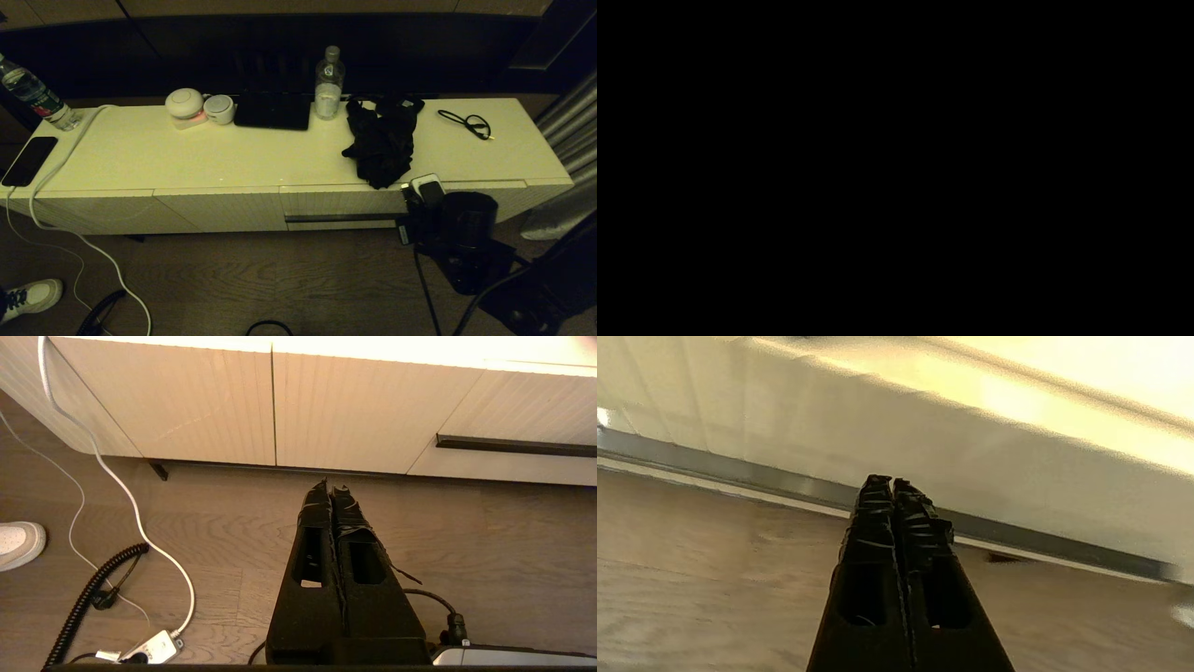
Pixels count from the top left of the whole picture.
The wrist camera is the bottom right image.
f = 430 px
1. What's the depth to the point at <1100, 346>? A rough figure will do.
181 mm
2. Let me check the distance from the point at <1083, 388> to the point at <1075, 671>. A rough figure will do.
585 mm
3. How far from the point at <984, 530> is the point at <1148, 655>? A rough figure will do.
540 mm
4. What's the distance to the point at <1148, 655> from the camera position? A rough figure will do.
703 mm
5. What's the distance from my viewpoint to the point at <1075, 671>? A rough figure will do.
653 mm
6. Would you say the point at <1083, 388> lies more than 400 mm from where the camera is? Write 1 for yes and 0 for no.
0
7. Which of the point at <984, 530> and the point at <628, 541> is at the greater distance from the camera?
The point at <628, 541>
